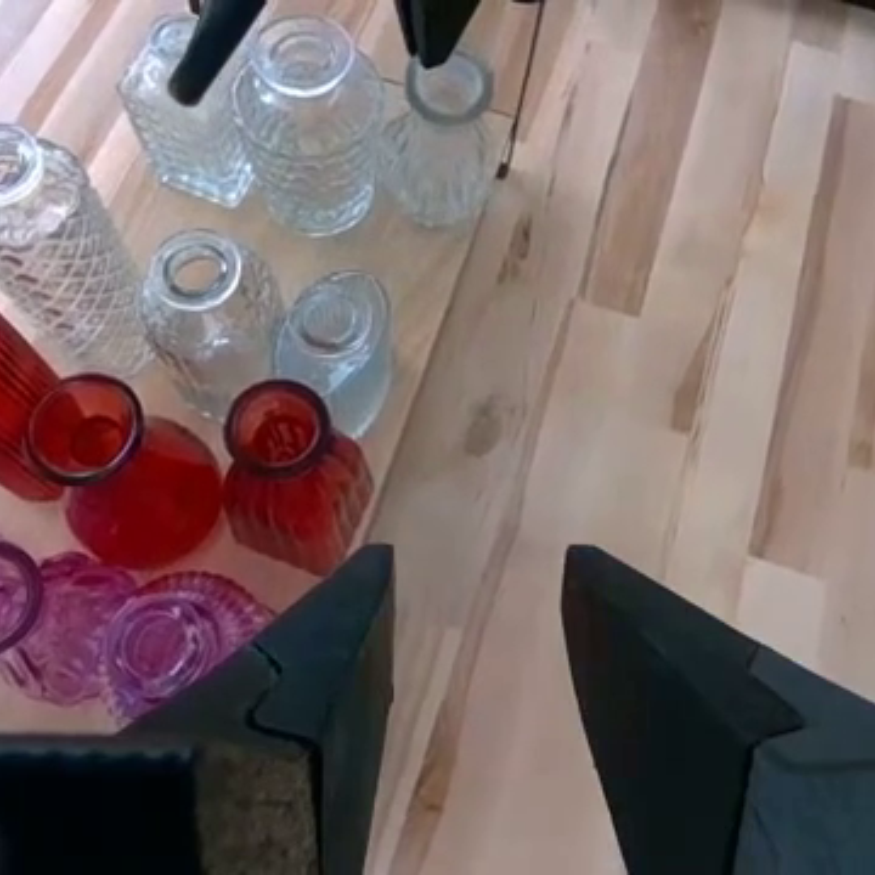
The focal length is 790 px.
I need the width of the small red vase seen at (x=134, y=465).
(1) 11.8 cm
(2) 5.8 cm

(2)

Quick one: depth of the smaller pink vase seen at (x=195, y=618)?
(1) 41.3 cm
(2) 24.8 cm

(2)

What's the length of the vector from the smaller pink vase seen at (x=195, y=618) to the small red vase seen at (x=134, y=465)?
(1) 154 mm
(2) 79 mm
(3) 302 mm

(2)

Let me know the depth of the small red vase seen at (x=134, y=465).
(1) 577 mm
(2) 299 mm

(2)

